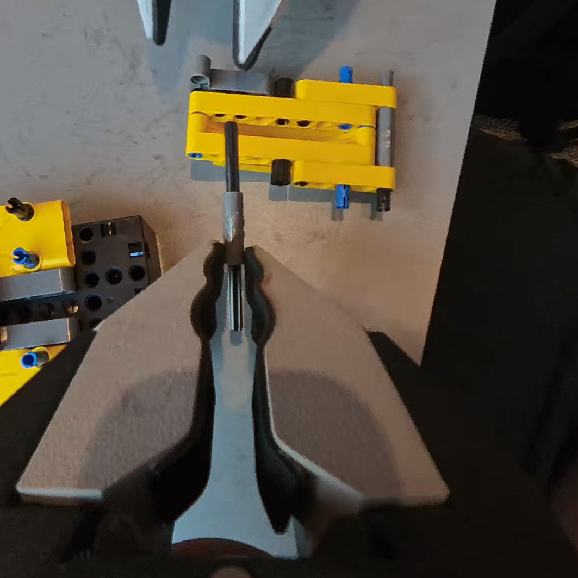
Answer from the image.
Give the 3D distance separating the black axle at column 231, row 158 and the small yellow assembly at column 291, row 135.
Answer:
About 3.4 cm.
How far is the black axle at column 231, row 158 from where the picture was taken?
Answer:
About 14.5 cm.
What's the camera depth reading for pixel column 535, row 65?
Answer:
About 71.4 cm.
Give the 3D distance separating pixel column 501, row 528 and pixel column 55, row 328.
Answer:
About 12.7 cm.
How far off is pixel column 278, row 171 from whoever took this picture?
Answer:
About 16.3 cm.
